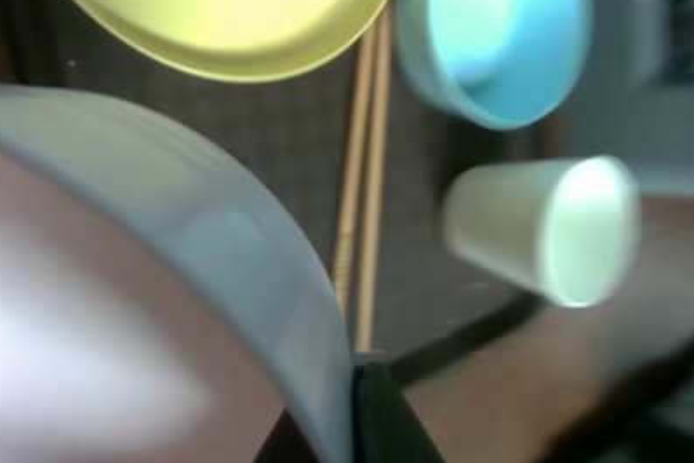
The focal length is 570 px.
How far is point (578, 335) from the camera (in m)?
0.430
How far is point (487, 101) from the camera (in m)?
0.324
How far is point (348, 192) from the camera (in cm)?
30.2
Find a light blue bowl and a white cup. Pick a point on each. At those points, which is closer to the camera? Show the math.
Light blue bowl: at (493, 32), depth ~ 34.4 cm
White cup: at (541, 218), depth ~ 26.8 cm
Depths: 26.8 < 34.4
Closer to the camera: white cup
